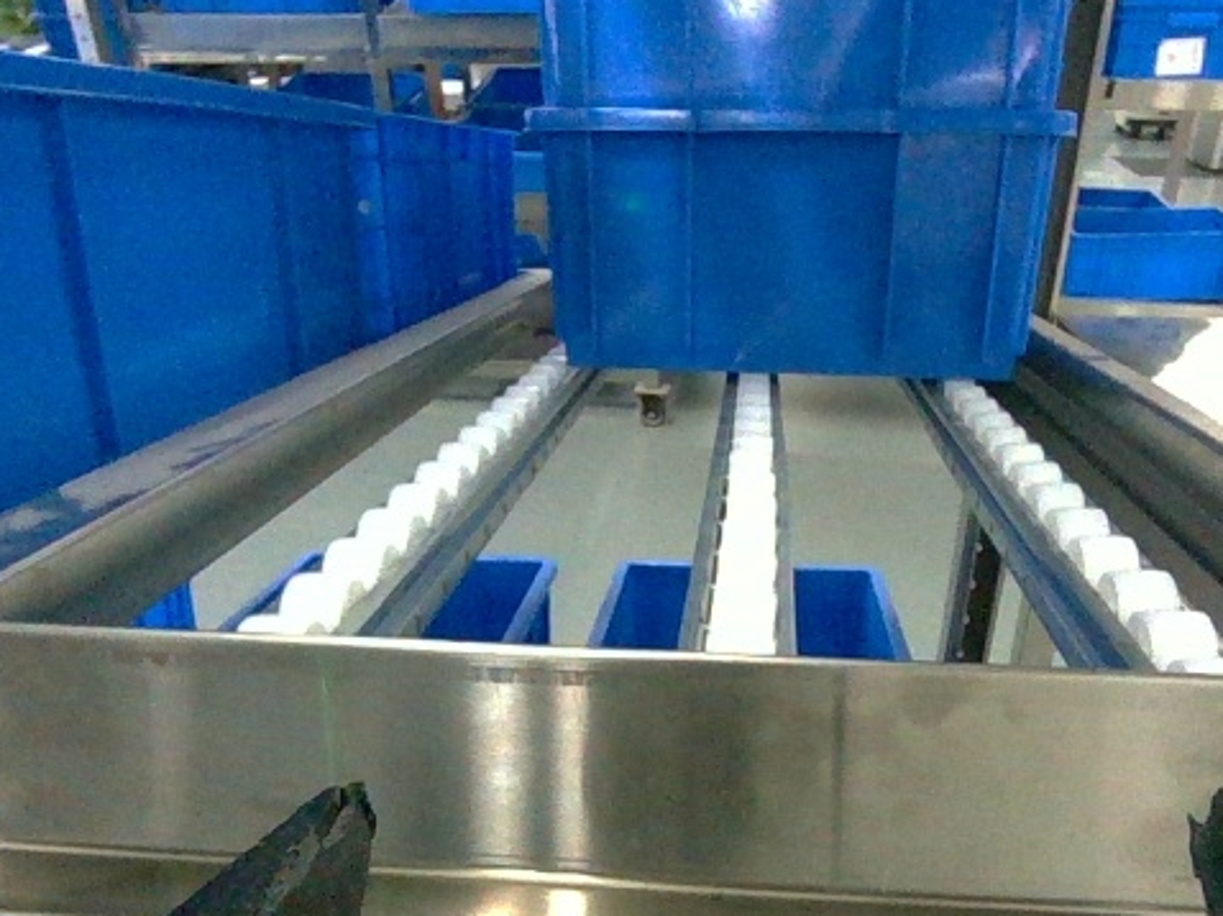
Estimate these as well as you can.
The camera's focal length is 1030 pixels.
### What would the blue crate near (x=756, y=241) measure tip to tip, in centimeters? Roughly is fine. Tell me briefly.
Roughly 32cm at its longest.

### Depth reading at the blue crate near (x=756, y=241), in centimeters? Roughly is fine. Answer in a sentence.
The blue crate near (x=756, y=241) sits about 68cm away.

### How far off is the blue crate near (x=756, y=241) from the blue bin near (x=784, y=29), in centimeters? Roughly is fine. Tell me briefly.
Approximately 13cm.

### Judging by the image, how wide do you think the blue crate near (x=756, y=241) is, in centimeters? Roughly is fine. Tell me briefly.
Approximately 16cm.

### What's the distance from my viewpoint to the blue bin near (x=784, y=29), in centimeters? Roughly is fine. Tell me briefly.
62cm.

